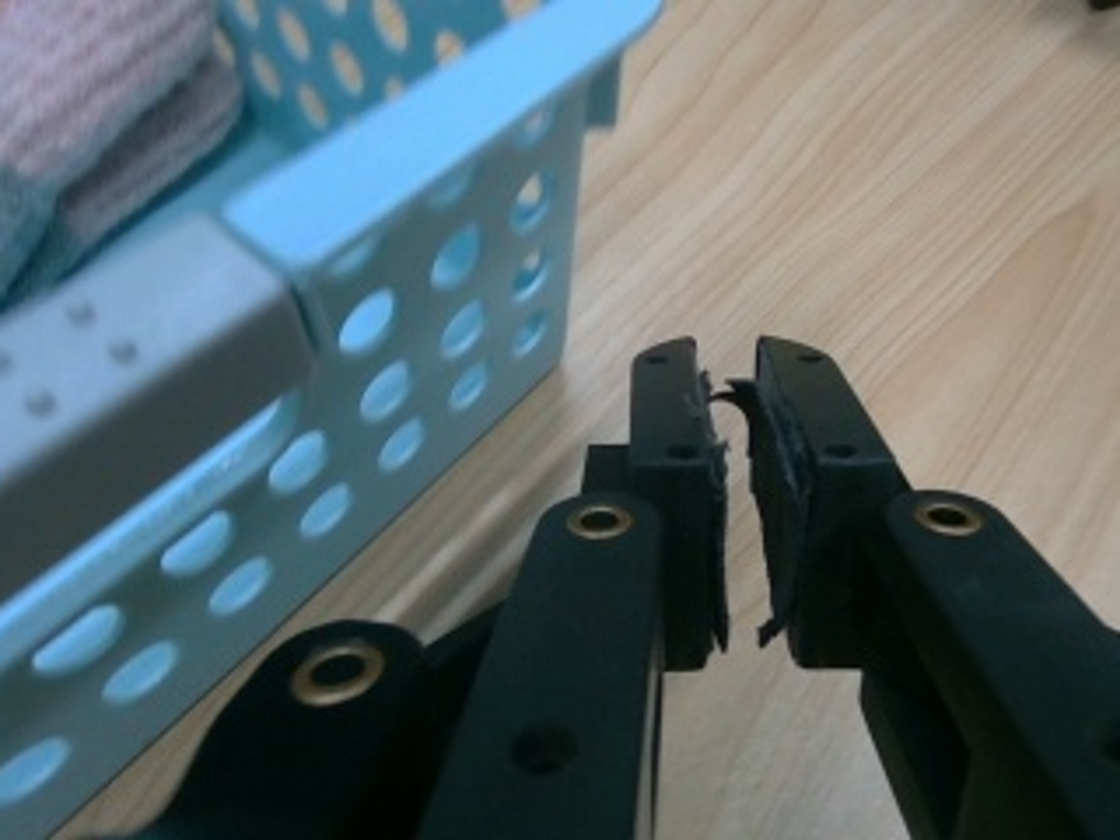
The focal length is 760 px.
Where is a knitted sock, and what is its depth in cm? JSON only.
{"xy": [176, 131], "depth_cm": 16.2}
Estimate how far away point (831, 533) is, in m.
0.09
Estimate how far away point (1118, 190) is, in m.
0.22
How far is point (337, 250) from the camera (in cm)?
6.5
